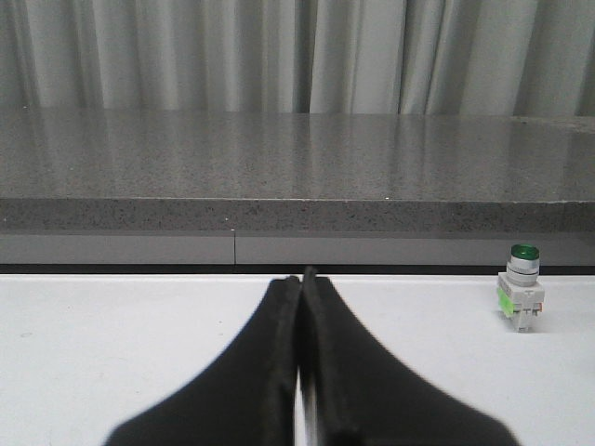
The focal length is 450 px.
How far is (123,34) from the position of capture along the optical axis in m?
1.04

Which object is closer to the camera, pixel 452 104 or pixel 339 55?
pixel 339 55

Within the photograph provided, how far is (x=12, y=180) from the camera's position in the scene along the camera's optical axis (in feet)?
1.85

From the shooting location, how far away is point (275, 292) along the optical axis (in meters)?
0.11

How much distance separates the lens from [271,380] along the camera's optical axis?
6.9 centimetres

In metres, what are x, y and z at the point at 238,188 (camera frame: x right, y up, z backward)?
(-0.072, 0.017, -0.545)

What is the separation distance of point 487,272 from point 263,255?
0.27 m

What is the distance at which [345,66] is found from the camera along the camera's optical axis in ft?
3.52

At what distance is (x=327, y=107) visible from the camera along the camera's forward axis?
1086mm

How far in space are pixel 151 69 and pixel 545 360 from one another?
0.98 m

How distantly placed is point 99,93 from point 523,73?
3.320 ft

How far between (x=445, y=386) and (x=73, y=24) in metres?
1.08

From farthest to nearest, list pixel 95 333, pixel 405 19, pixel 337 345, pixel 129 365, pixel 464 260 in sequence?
pixel 405 19 > pixel 464 260 > pixel 95 333 > pixel 129 365 > pixel 337 345

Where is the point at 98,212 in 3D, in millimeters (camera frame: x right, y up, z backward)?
(-223, -11, -512)

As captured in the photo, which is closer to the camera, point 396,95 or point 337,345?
point 337,345

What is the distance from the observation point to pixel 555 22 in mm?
1090

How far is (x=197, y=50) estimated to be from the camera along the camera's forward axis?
1.06 metres

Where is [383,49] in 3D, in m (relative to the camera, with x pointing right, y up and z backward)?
(0.190, 0.342, -1.024)

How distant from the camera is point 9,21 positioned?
3.387ft

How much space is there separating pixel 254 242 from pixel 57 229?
0.730ft

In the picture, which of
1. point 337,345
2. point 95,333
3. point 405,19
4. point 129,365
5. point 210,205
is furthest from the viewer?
point 405,19

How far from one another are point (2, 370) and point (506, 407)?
1.346 feet

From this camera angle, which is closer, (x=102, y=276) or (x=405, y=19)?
(x=102, y=276)
